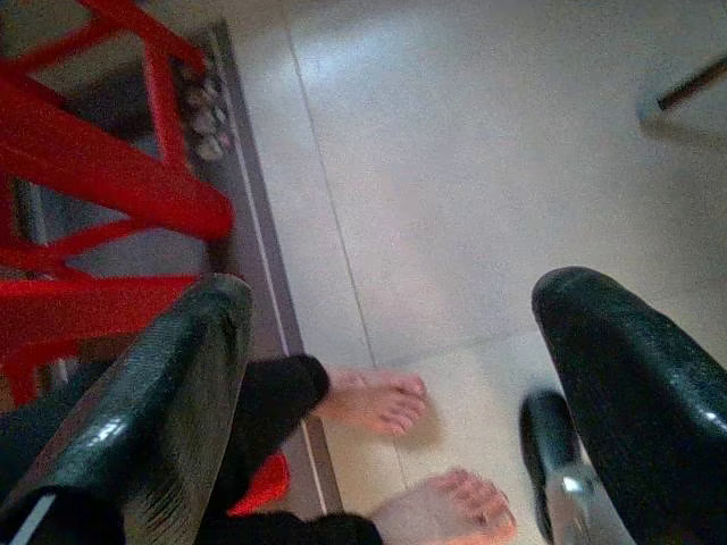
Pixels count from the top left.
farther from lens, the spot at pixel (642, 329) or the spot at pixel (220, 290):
The spot at pixel (220, 290)
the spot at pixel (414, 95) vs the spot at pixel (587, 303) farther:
The spot at pixel (414, 95)
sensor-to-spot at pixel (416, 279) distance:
27.7 inches
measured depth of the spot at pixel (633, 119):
25.4 inches
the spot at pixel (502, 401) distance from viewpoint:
25.7 inches
